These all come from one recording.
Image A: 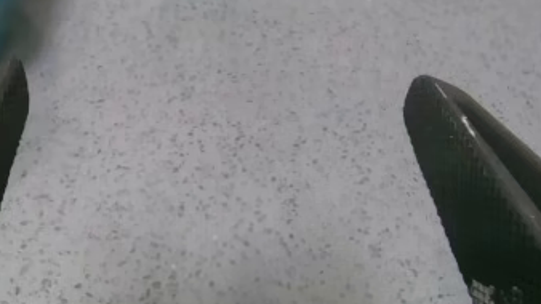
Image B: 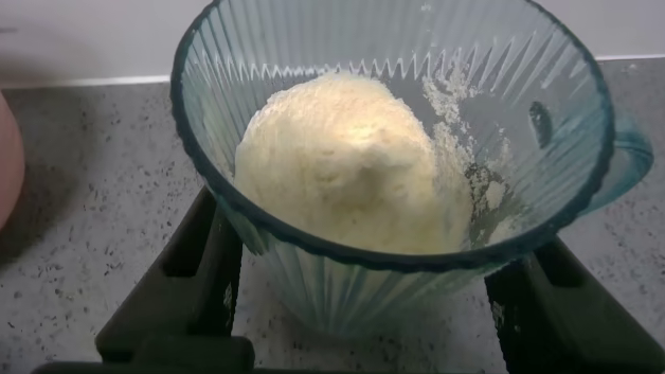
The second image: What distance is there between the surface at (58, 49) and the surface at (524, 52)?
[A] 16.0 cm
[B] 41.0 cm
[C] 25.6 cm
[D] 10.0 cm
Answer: [C]
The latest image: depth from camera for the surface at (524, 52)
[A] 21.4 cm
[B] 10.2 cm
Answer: [B]
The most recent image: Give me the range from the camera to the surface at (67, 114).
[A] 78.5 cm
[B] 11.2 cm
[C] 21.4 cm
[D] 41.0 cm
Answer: [C]
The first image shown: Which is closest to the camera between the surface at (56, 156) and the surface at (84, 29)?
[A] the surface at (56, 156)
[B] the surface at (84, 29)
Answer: [A]
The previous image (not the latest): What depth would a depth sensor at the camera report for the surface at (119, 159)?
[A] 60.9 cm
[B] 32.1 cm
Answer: [B]
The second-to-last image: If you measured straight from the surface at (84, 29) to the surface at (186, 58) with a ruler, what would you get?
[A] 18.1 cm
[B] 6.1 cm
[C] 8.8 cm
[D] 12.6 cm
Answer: [C]
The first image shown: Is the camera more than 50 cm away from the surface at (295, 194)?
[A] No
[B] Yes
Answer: [A]
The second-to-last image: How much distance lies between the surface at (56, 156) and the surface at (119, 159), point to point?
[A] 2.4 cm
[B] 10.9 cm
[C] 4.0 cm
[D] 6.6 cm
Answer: [C]
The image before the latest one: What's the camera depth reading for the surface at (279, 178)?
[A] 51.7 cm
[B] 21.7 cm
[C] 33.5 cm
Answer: [C]
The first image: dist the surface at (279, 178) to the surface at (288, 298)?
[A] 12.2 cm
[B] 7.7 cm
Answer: [B]
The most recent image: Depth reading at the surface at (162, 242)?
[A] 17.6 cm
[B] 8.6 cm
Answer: [A]
